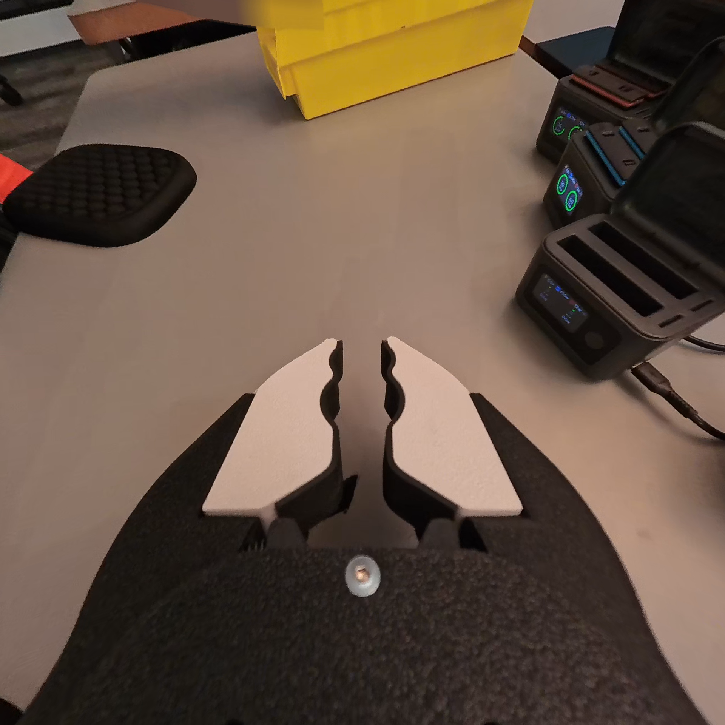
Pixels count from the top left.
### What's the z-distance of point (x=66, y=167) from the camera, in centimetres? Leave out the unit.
31.2

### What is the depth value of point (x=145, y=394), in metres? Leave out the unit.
0.203

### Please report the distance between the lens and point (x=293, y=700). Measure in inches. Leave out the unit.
1.5

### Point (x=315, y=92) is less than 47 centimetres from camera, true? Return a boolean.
True

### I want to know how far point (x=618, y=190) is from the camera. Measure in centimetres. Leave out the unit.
17.3

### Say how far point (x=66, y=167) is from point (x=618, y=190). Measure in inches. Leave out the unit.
18.9

